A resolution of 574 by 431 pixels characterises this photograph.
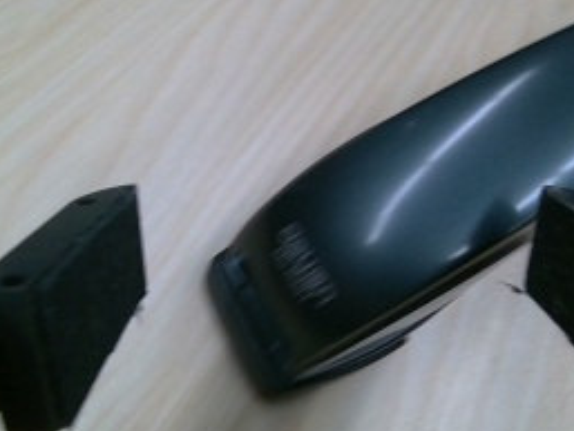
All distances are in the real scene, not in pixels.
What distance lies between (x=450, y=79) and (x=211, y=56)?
0.347 feet

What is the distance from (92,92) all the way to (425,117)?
0.126 metres

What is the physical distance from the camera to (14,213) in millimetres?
160

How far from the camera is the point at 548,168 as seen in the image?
0.116m

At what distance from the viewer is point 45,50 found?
19.0 centimetres

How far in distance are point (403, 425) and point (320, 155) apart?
0.099 metres

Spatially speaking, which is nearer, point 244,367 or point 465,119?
point 465,119

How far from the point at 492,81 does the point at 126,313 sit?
10.4 centimetres

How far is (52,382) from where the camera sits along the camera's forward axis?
6.9cm

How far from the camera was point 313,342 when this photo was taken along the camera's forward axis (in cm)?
12.6

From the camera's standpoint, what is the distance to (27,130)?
0.174 meters

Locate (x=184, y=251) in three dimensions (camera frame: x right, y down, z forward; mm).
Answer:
(-34, 12, 163)

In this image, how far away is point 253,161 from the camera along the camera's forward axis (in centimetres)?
18.1

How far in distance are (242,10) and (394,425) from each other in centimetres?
17.8

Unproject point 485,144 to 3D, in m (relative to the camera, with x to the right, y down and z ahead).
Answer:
(0.050, -0.018, 0.119)

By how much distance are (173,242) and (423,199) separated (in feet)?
0.281

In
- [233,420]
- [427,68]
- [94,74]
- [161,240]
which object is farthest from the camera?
[427,68]

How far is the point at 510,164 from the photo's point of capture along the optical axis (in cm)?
11.8

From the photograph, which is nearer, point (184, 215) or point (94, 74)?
point (184, 215)

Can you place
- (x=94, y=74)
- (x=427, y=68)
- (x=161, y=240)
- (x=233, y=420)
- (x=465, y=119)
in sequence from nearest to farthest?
(x=465, y=119), (x=233, y=420), (x=161, y=240), (x=94, y=74), (x=427, y=68)

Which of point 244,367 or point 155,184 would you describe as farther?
point 155,184

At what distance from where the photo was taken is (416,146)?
0.398 feet

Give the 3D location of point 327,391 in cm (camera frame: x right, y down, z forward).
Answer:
(1.3, 5.4, 14.9)
